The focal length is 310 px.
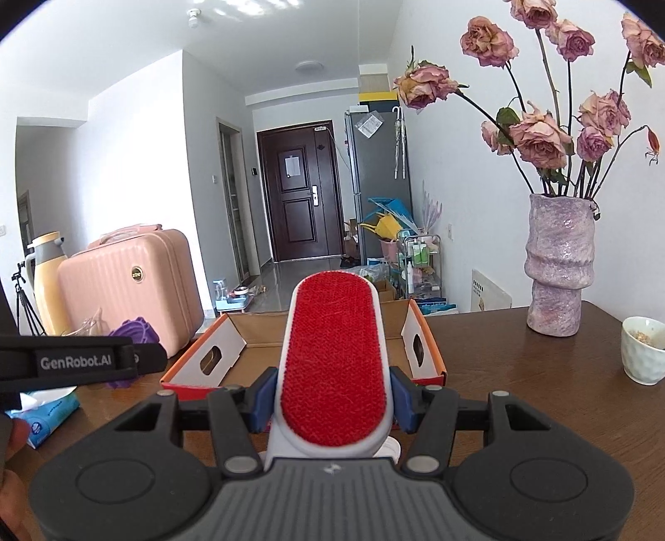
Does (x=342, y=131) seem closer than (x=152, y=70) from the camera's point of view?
No

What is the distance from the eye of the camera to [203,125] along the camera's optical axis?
2.618 metres

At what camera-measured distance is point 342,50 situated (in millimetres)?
2643

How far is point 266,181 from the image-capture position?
448.3 cm

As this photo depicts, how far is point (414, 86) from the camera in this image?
282mm

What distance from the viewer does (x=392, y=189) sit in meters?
2.831

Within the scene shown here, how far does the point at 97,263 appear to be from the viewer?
44.7 centimetres

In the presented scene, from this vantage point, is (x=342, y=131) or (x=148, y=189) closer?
(x=148, y=189)

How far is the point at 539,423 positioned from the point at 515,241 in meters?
1.099

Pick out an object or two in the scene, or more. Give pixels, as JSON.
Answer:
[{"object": "small cup", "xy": [644, 354]}, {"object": "purple cap", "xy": [133, 331]}]

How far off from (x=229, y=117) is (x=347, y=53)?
5.455ft

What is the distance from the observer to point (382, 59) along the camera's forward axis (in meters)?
2.700

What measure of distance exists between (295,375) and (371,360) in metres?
0.033

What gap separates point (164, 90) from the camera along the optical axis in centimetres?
209.6

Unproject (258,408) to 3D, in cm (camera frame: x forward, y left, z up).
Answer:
(9.6, 2.5, -3.6)

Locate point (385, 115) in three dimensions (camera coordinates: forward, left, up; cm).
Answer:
(255.7, -49.9, 177.5)

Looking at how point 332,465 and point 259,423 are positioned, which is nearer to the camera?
point 332,465

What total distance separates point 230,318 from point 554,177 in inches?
23.24
